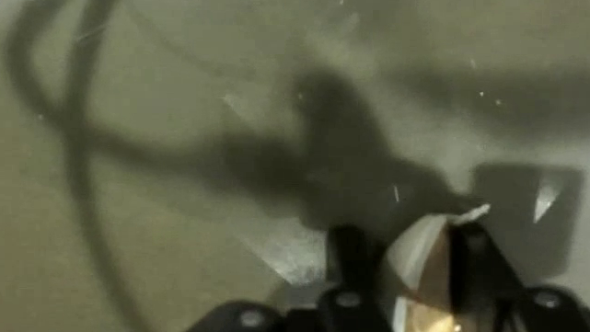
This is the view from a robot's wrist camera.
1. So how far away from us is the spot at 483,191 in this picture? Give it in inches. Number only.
6.5
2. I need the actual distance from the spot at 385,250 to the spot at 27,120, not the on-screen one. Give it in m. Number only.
0.094
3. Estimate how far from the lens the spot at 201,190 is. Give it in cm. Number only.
16.9
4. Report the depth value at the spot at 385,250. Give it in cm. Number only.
17.2
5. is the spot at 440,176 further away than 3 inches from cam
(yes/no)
yes
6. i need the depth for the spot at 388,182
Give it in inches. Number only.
6.5
